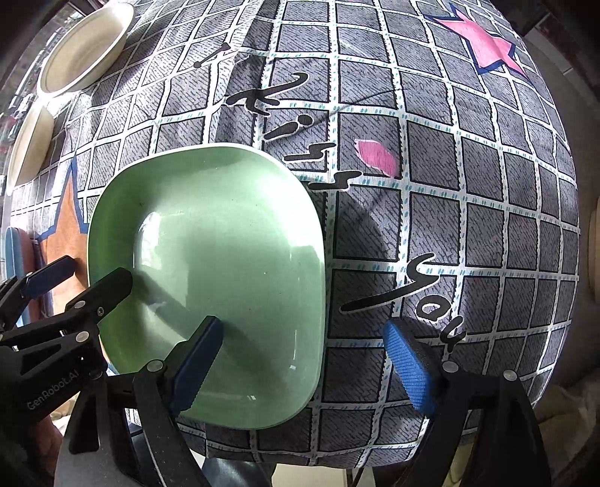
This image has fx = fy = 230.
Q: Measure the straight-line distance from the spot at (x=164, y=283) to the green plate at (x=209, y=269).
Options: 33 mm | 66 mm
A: 33 mm
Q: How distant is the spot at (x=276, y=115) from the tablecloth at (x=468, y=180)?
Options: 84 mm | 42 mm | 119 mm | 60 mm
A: 119 mm
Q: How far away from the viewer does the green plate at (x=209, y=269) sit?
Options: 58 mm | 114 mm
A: 114 mm
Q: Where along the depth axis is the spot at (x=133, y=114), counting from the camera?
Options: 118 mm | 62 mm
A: 118 mm
